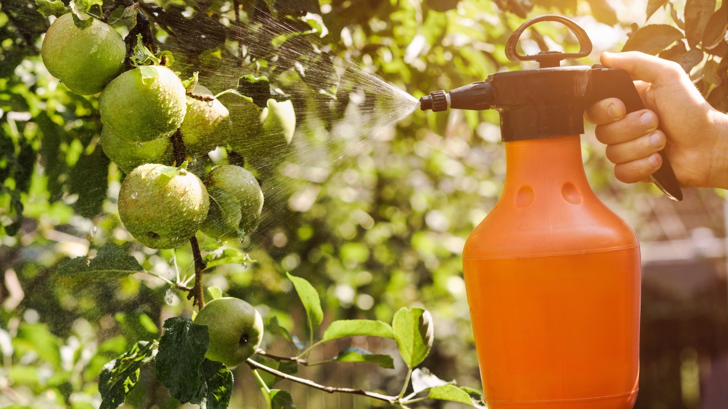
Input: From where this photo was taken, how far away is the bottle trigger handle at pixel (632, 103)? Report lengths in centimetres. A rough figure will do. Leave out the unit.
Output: 60
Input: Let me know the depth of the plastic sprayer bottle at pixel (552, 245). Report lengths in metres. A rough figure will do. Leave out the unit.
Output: 0.51
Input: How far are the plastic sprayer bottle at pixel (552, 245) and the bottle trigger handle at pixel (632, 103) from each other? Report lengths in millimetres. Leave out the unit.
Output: 163
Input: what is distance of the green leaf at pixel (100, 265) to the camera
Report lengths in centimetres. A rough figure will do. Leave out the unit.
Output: 55
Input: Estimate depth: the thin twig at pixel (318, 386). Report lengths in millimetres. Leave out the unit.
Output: 606
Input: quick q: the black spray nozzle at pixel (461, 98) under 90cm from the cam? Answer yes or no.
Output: yes
